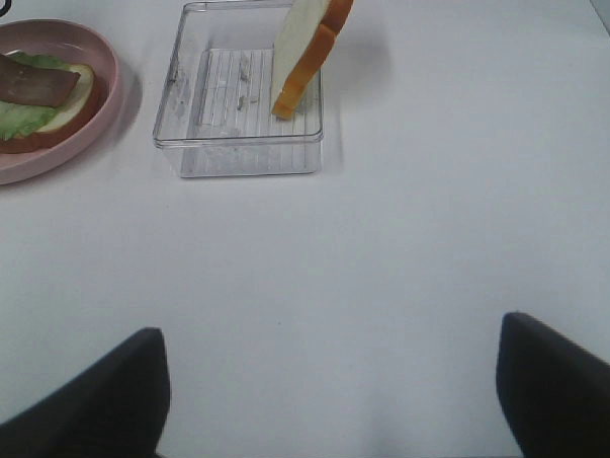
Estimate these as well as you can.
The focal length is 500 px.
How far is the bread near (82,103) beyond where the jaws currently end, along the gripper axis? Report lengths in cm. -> Around 36.3 centimetres
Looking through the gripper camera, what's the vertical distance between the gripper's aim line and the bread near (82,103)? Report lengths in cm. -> 1.1 centimetres up
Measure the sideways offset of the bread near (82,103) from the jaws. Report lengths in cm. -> 20.6 centimetres left
